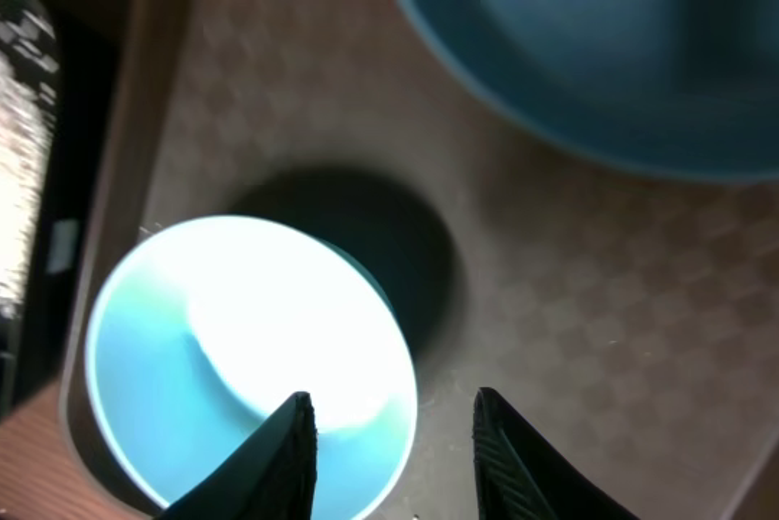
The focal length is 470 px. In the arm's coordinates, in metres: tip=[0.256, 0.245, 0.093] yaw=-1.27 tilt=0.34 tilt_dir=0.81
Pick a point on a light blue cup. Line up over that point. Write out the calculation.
Light blue cup: pixel (175, 421)
Where the gripper would land: (413, 345)
Gap right in the picture ≈ -0.100 m
Gap up in the picture ≈ -0.045 m
Picture right, in the arm's axes = (cos(yaw), sin(yaw)) = (cos(-1.27), sin(-1.27)) = (0.296, -0.955)
Picture up, in the arm's axes = (-sin(yaw), cos(yaw)) = (0.955, 0.296)
Move = gap right * picture right + gap up * picture up = -0.100 * (0.296, -0.955) + (-0.045) * (0.955, 0.296) = (-0.073, 0.082) m
Target = tip + move = (0.256, 0.245) + (-0.073, 0.082) = (0.183, 0.327) m
Distance to move = sqrt((-0.073)^2 + 0.082^2) = 0.110 m
Already lined up (within 0.02 m)? 0.110 >= 0.02, so no
